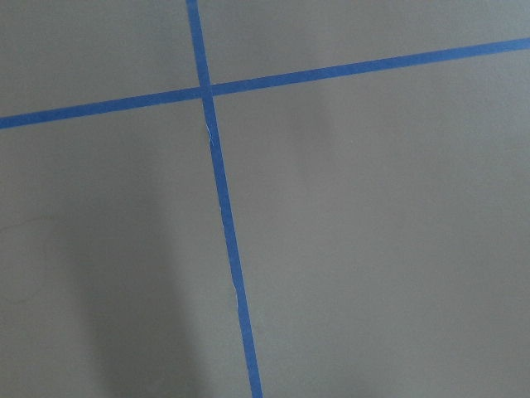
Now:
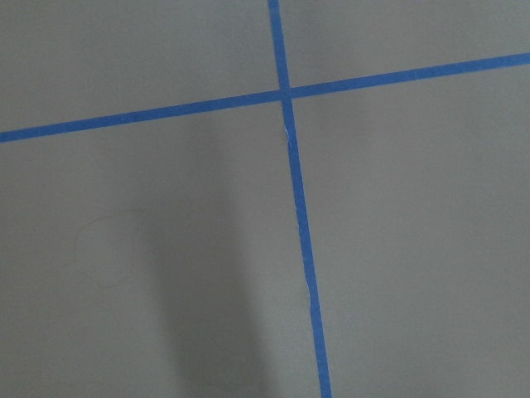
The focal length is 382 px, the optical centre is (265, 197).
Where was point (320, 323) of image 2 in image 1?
[249, 325]
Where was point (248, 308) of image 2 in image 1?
[174, 314]
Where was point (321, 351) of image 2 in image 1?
[251, 353]
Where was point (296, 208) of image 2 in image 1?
[221, 209]
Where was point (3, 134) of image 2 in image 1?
out of view
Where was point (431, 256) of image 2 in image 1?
[356, 251]
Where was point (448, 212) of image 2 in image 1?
[370, 208]
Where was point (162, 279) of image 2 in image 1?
[80, 289]
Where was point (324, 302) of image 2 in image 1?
[252, 303]
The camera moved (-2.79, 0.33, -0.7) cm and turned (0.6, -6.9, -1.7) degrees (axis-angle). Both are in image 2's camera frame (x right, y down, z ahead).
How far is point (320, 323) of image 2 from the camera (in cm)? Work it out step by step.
In image 1: (249, 325)
Lens distortion: small
Without the rotation = (249, 325) rotated by (-0.6, 6.9, 1.7) degrees = (291, 330)
Disparity in x = 291 − 320 = -29 px
Pixels from centre = 291 − 265 = 26 px
Depth = (focal length × move right − pixels from centre × move ahead) ÷ disparity = (382 × (-2.79) − 26 × (-0.7)) ÷ (-29) = (-1065.78 − (-18.2)) ÷ (-29) = -1047.58 ÷ (-29) = 36.1 cm
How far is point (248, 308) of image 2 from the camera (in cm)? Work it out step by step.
In image 1: (174, 314)
Lens distortion: small
Without the rotation = (174, 314) rotated by (-0.6, 6.9, 1.7) degrees = (218, 314)
Disparity in x = 218 − 248 = -30 px
Pixels from centre = 218 − 265 = -47 px
Depth = (focal length × move right − pixels from centre × move ahead) ÷ disparity = (382 × (-2.79) − (-47) × (-0.7)) ÷ (-30) = (-1065.78 − 32.9) ÷ (-30) = -1098.68 ÷ (-30) = 36.6 cm
